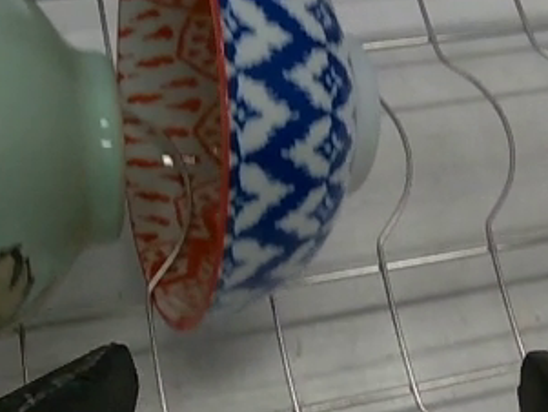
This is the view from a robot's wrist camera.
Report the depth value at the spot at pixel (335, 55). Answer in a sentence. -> From the viewpoint of this photo, the spot at pixel (335, 55) is 6.5 inches away.
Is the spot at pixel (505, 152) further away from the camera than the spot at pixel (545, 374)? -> Yes.
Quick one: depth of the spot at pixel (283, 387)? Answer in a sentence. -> Along the camera's viewing axis, the spot at pixel (283, 387) is 10.3 inches out.
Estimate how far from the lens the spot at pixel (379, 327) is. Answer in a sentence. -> The z-distance from the camera to the spot at pixel (379, 327) is 10.7 inches.
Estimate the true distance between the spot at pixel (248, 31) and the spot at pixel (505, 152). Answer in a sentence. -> Taking depth into account, the spot at pixel (248, 31) and the spot at pixel (505, 152) are 7.3 inches apart.
